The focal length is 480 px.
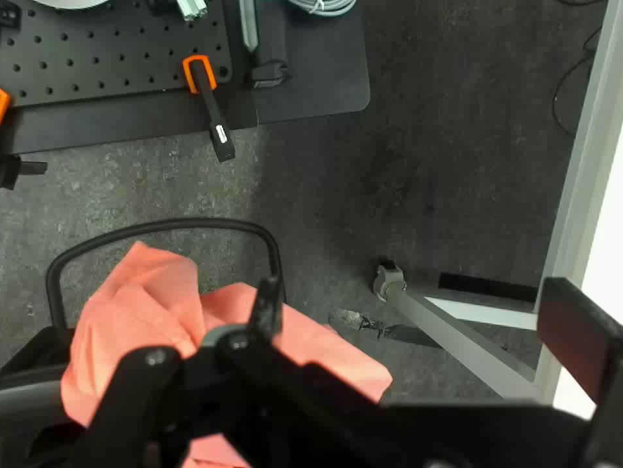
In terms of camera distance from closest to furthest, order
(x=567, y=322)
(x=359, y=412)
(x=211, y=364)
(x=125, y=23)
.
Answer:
1. (x=359, y=412)
2. (x=211, y=364)
3. (x=567, y=322)
4. (x=125, y=23)

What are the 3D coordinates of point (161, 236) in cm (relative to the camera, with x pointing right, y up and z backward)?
(-40.0, -0.8, -127.7)

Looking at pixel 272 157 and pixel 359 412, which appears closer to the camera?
pixel 359 412

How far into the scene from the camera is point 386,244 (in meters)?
1.375

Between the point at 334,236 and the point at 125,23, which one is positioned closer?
the point at 125,23

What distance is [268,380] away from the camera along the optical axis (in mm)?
94

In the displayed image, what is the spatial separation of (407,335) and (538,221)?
528 millimetres

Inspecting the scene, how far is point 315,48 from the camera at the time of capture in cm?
54.6

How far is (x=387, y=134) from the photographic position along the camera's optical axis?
1329 millimetres

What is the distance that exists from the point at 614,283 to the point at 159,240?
1.045 m

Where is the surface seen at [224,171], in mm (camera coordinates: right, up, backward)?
(-233, 166, -1270)

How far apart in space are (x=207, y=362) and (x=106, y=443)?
0.033 meters

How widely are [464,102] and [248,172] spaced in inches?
25.37

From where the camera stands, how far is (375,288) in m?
1.326

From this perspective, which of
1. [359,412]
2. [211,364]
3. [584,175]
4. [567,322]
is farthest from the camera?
[584,175]

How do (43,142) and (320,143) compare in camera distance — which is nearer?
(43,142)

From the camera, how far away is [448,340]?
0.938 metres

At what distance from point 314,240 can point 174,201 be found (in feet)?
1.284

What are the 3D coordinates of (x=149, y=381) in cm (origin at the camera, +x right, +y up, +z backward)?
(-3.4, -3.1, -9.9)

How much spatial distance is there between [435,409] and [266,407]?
0.034 meters

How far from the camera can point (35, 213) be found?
1.203 meters

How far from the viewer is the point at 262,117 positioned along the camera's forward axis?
548 mm

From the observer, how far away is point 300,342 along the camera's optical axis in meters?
0.397
